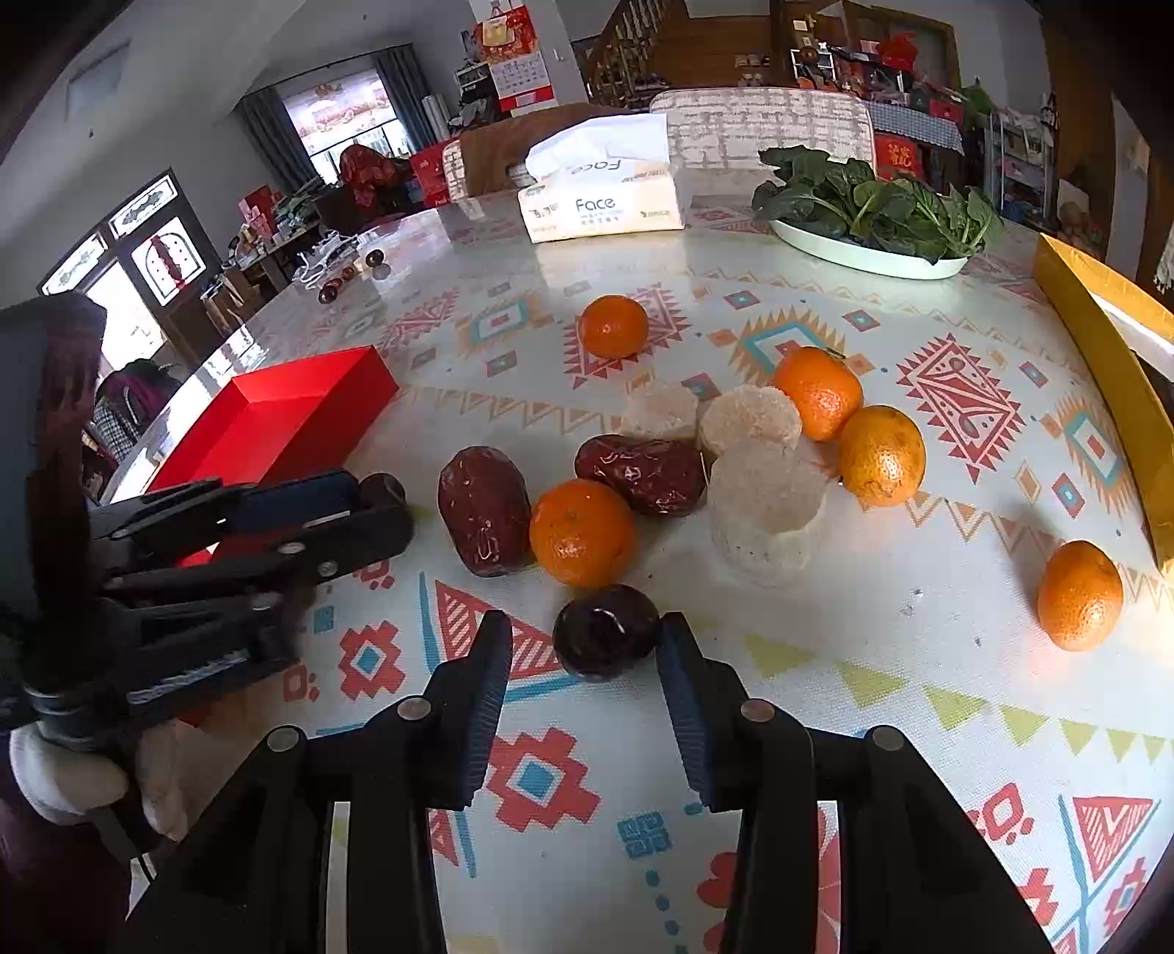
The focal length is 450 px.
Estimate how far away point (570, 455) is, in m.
0.184
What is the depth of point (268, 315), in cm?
60.8
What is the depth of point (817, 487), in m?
0.110
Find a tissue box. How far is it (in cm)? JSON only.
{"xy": [609, 197], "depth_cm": 30.3}
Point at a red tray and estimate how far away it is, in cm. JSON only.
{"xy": [242, 448], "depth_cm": 28.7}
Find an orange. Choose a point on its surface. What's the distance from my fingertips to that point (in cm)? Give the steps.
Where the fingertips would meet: at (583, 630), depth ≈ 12.9 cm
Orange: at (580, 525), depth ≈ 12.8 cm
Ahead = object depth - fingertip depth = 12.8 - 12.9 = -0.1 cm
Right of the fingertips ≈ -0.1 cm
Down from the fingertips ≈ -3.1 cm
Distance = √(ahead² + right² + down²) = √((-0.1)² + (-0.1)² + (-3.1)²) = 3.1 cm
